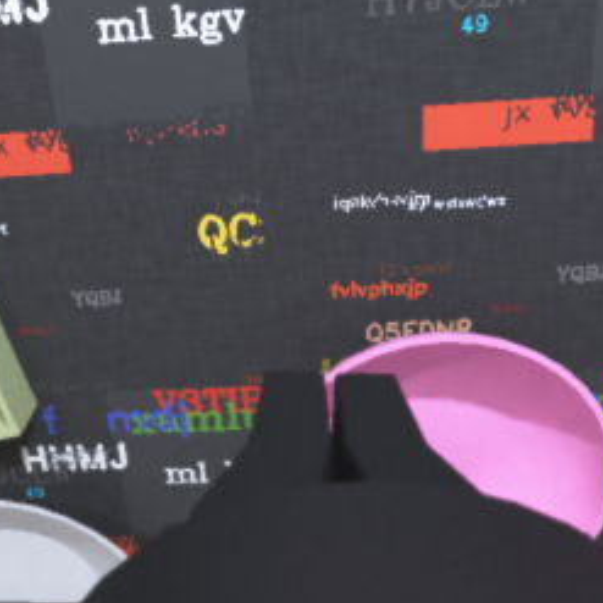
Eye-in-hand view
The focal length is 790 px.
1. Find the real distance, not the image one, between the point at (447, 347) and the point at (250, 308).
In the real scene, the point at (447, 347) and the point at (250, 308) are separated by 84 mm, point to point.
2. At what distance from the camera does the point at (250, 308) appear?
The point at (250, 308) has a depth from the camera of 338 mm.
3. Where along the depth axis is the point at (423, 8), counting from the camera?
In camera coordinates, the point at (423, 8) has a depth of 286 mm.
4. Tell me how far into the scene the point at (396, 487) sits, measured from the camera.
As far as I can tell, the point at (396, 487) is 64 mm from the camera.
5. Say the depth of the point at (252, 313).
Measured from the camera, the point at (252, 313) is 339 mm away.
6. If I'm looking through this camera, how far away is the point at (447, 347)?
The z-distance from the camera to the point at (447, 347) is 330 mm.
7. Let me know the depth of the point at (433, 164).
The camera is separated from the point at (433, 164) by 311 mm.
